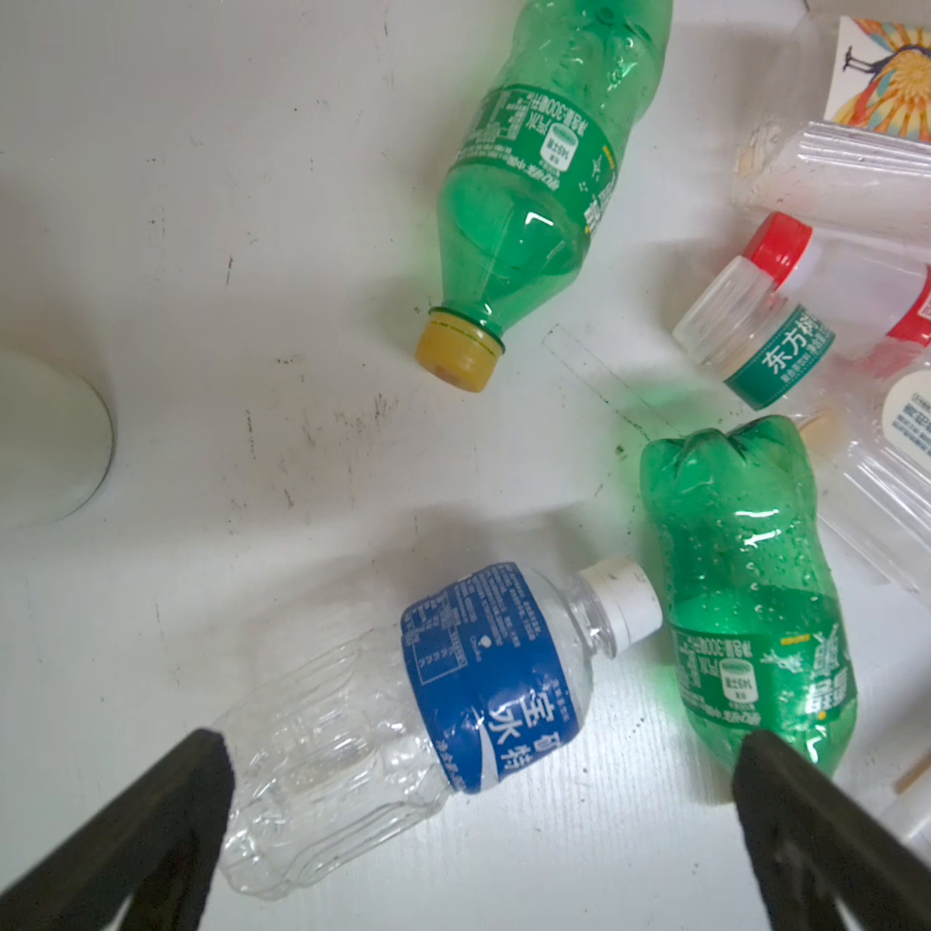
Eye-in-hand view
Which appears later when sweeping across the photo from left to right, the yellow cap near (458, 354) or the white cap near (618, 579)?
the white cap
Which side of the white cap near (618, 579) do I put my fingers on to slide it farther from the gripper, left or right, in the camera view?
left
